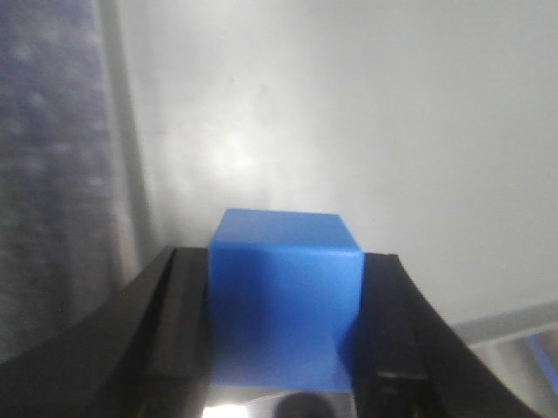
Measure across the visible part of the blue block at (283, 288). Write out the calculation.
Actual size ≈ 4.6 cm
Endpoints: (278, 387), (288, 213)
Apparent size = √((288 - 278)² + (387 - 213)²) = 174 px
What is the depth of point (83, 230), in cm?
22.0
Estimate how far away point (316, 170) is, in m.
0.233
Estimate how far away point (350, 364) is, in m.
0.103
